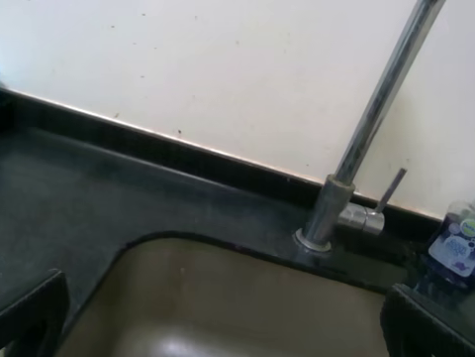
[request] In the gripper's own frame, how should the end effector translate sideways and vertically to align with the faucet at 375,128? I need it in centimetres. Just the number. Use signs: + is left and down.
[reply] (-17.1, 4.9)
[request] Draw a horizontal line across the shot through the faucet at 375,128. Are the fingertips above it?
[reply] no
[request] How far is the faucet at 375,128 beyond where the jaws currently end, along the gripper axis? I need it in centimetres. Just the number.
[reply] 29.8
